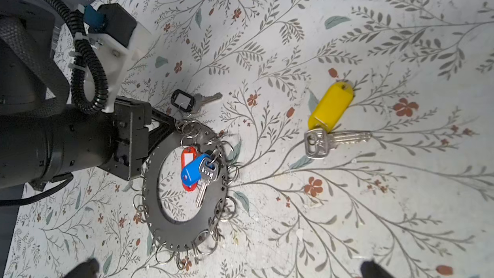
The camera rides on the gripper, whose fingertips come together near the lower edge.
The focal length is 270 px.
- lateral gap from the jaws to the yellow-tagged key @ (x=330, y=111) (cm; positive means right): 9.0
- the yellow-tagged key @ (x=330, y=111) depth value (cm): 23.1
